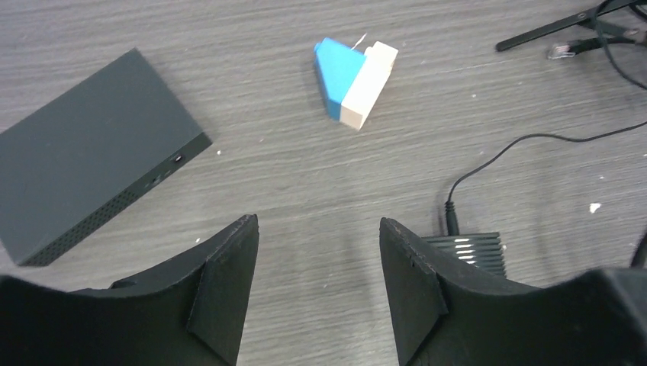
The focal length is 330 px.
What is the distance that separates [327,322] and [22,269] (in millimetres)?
235

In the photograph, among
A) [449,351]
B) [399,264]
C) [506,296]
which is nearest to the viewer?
[506,296]

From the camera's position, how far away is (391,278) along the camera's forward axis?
0.399ft

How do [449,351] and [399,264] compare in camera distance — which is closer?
[449,351]

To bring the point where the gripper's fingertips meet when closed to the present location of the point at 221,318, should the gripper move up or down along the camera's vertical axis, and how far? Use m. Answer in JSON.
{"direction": "down", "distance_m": 0.021}

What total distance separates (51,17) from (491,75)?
41.1cm

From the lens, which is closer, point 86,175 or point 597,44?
point 86,175

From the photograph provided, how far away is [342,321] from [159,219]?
6.36 inches

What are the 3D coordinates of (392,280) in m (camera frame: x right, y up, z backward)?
(0.025, -0.035, -0.120)

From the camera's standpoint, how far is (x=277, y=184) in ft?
0.871

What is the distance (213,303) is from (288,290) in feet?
0.534

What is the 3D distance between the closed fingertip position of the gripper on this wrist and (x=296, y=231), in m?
0.110

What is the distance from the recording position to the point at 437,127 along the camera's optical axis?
0.913ft

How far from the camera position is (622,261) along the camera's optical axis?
0.250m

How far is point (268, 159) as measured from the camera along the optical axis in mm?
271

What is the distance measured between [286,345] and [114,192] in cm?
16.7

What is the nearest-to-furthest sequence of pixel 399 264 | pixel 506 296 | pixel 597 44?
pixel 506 296 → pixel 399 264 → pixel 597 44

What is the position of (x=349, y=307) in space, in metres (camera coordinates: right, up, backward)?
(0.019, -0.090, -0.242)

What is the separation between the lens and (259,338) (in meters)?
0.236

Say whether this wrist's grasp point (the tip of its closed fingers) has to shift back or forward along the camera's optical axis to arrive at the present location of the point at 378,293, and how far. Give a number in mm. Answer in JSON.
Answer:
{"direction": "forward", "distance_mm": 95}

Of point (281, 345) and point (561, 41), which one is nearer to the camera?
point (281, 345)

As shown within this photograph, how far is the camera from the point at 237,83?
0.289 m

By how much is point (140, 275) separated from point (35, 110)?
0.300 metres

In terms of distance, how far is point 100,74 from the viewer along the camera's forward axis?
263mm

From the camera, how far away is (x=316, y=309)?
0.241m

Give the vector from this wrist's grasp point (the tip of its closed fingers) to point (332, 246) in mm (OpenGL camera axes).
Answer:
(9, -29, -104)

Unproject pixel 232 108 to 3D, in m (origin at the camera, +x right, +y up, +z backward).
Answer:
(-0.078, 0.066, -0.283)
